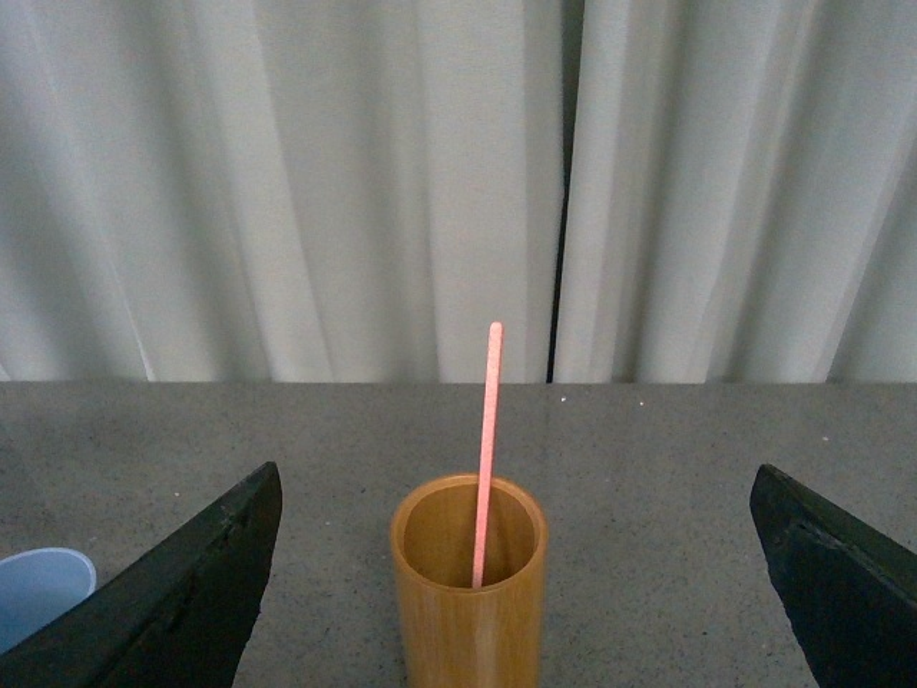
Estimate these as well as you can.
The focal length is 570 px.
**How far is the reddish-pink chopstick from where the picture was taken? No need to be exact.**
31 cm

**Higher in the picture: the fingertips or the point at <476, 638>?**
the fingertips

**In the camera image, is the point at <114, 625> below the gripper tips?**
yes

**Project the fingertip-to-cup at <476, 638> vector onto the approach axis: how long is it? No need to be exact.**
9 cm

